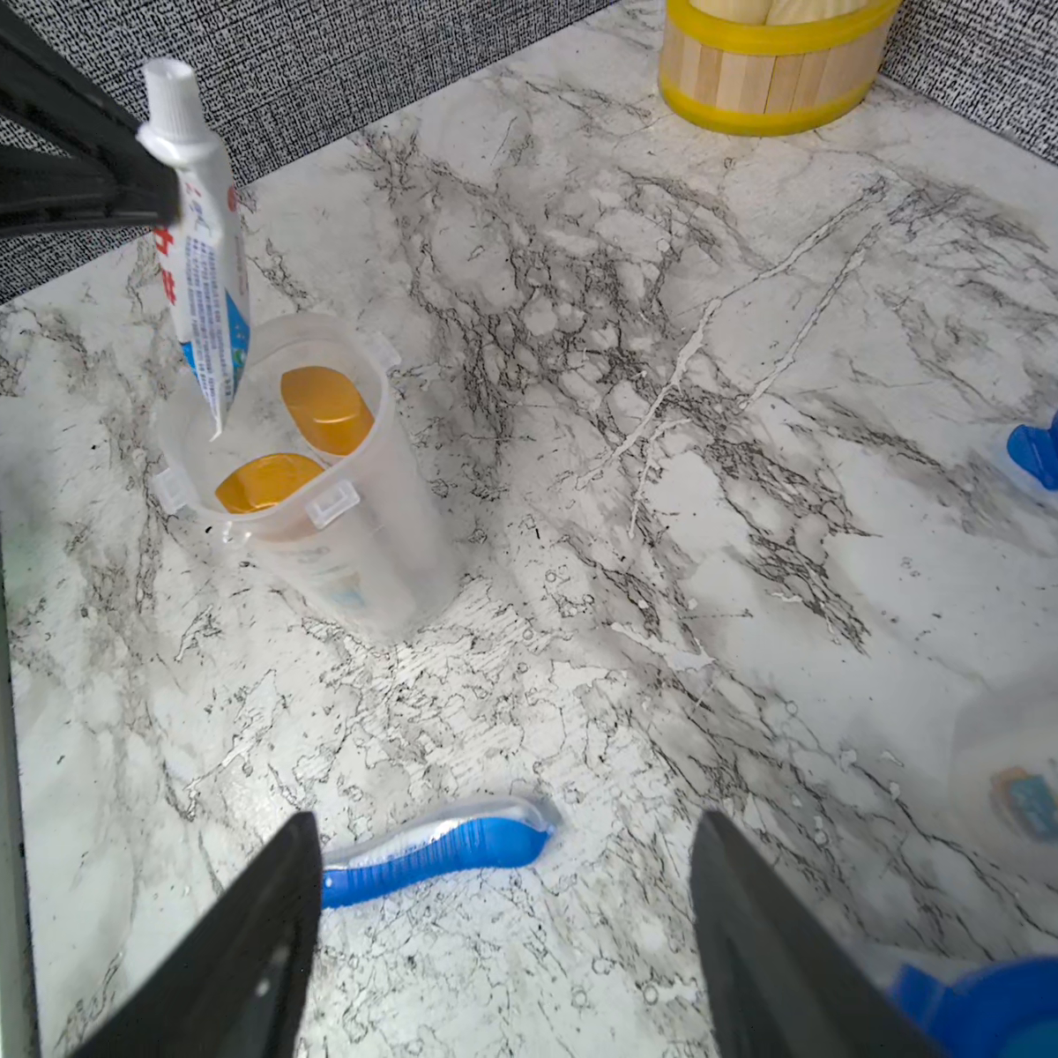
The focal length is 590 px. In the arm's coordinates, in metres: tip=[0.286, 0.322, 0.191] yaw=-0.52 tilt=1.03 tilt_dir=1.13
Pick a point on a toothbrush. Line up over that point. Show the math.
Toothbrush: pixel (444, 847)
Going straight down, the gripper lands at: (565, 888)
Gap right in the picture ≈ -0.049 m
Gap up in the picture ≈ 0.012 m
Picture right, in the arm's axes = (cos(yaw), sin(yaw)) = (cos(-0.52), sin(-0.52)) = (0.868, -0.497)
Picture up, in the arm's axes = (-sin(yaw), cos(yaw)) = (0.497, 0.868)
Move = gap right · picture right + gap up · picture up = -0.049 · (0.868, -0.497) + 0.012 · (0.497, 0.868) = (-0.037, 0.035) m
Goal = tip + move = (0.286, 0.322) + (-0.037, 0.035) = (0.249, 0.357) m
Length of the move = √((-0.037)² + 0.035²) = 0.051 m
Lined up before moving (within 0.02 m)? 0.051 ≥ 0.02, so no
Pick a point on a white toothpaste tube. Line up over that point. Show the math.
White toothpaste tube: pixel (202, 274)
Going straight down, the gripper lands at: (565, 888)
Gap right in the picture ≈ -0.082 m
Gap up in the picture ≈ 0.125 m
Picture right, in the arm's axes = (cos(yaw), sin(yaw)) = (cos(-0.52), sin(-0.52)) = (0.868, -0.497)
Picture up, in the arm's axes = (-sin(yaw), cos(yaw)) = (0.497, 0.868)
Move = gap right · picture right + gap up · picture up = -0.082 · (0.868, -0.497) + 0.125 · (0.497, 0.868) = (-0.009, 0.149) m
Goal = tip + move = (0.286, 0.322) + (-0.009, 0.149) = (0.277, 0.471) m
Length of the move = √((-0.009)² + 0.149²) = 0.149 m
Lined up before moving (within 0.02 m)? 0.149 ≥ 0.02, so no
